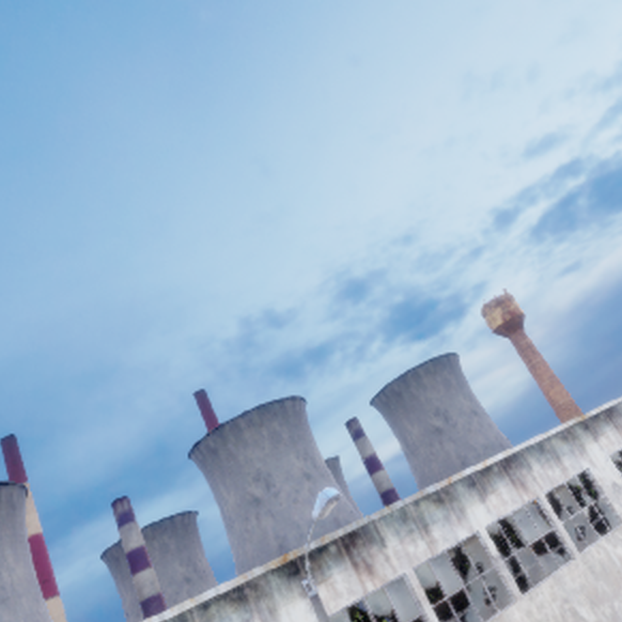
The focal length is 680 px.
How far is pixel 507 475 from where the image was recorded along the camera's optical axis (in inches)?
1163

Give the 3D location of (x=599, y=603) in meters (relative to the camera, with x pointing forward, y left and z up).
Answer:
(28.09, -11.29, -11.18)

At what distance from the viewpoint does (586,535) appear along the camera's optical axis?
185 ft

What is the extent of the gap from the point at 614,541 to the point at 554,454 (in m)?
4.09

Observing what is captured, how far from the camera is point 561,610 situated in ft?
88.6

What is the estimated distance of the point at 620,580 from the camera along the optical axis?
2935 centimetres

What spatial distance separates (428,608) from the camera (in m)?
24.4

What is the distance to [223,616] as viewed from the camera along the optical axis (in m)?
21.0

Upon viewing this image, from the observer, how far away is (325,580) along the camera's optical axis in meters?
23.1

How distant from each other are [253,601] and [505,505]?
11.8 m

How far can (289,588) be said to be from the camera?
73.4ft

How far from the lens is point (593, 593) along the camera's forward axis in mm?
28239

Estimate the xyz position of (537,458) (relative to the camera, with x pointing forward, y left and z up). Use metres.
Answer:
(31.01, -10.05, -6.32)

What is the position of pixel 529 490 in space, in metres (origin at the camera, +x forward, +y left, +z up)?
(29.66, -9.19, -7.34)
